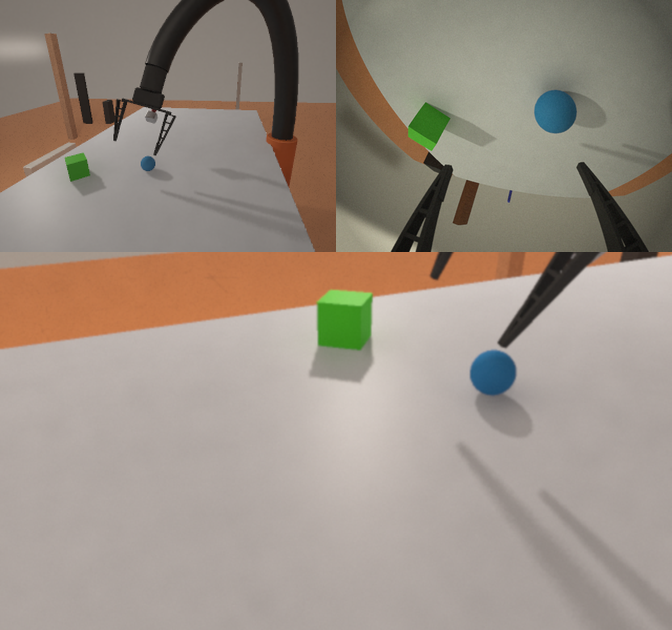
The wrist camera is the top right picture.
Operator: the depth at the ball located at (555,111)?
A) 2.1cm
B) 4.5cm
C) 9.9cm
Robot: C) 9.9cm
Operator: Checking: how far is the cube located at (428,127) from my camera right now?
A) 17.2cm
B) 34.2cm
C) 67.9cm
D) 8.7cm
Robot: A) 17.2cm
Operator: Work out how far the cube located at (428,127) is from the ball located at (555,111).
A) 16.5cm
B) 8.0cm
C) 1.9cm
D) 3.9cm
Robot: A) 16.5cm
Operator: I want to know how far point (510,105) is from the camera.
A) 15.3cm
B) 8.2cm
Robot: A) 15.3cm
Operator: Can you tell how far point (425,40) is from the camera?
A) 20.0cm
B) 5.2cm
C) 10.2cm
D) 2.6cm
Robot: C) 10.2cm
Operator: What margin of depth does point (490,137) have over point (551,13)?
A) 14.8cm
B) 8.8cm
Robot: A) 14.8cm
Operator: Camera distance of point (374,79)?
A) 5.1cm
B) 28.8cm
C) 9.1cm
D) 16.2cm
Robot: D) 16.2cm
